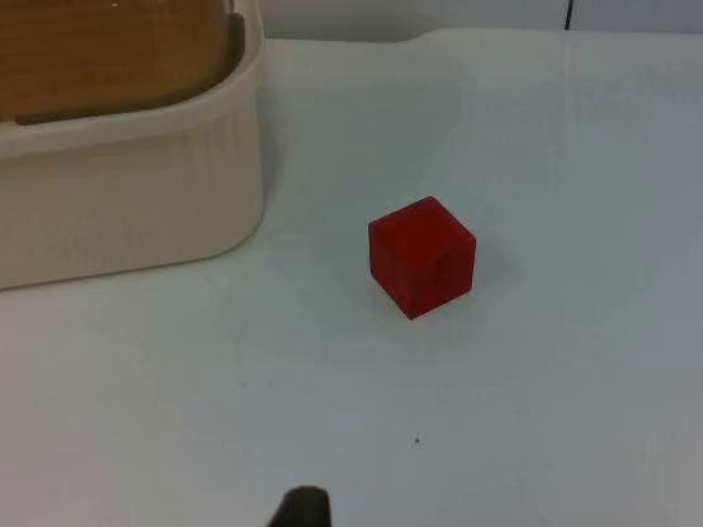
> Ignore everything else; how wide is the block? I need it in mm. Roughly is fine.
Approx. 70 millimeters
> Estimate the distance between the camera and the block. I need it in mm. Roughly is fine.
Approx. 474 millimeters
